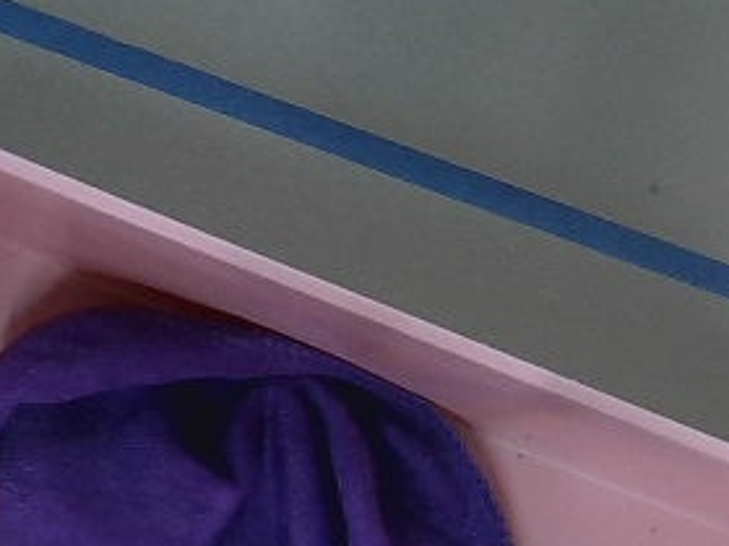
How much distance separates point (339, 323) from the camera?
286 mm

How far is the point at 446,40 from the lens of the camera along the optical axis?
1.253 ft

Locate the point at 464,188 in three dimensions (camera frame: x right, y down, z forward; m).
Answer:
(0.030, -0.026, 0.378)

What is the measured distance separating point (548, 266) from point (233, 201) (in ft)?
0.326

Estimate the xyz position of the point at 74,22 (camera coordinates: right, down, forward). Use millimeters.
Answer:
(-87, -75, 362)

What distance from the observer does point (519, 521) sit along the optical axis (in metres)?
0.367

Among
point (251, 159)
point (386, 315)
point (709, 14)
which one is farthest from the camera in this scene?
point (709, 14)

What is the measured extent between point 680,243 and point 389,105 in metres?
0.101

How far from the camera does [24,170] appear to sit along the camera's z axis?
9.93 inches

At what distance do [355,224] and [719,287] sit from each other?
0.384 feet

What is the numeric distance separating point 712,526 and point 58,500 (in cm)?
20.0

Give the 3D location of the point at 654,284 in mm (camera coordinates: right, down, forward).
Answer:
(90, 4, 386)

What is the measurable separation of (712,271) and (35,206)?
21.7 cm

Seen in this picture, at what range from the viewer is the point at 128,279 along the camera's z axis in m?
0.340

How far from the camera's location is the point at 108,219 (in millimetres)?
263

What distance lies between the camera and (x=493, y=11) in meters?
0.386

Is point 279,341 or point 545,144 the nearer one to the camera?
point 279,341

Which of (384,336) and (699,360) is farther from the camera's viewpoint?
(699,360)

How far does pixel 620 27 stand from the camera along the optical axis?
392mm

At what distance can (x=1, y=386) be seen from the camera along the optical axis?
0.307m

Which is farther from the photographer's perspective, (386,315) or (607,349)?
(607,349)

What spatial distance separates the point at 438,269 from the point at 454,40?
0.233 feet

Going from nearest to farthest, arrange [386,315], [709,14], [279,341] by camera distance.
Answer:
1. [386,315]
2. [279,341]
3. [709,14]
